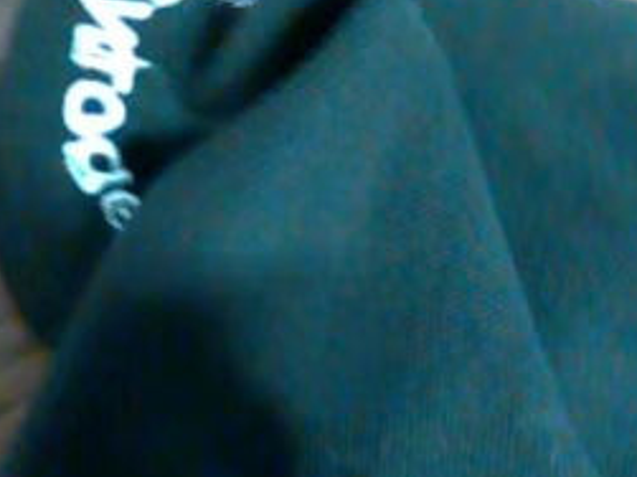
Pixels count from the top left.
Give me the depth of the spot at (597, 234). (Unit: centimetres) Approx. 13.0 cm.
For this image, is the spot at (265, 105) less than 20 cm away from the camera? Yes.
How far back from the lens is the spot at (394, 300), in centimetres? Approx. 10.2 cm.
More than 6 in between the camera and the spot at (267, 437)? No.
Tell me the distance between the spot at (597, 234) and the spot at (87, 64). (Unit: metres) Approx. 0.078 m.
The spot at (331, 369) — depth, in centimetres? Approx. 9.7 cm.
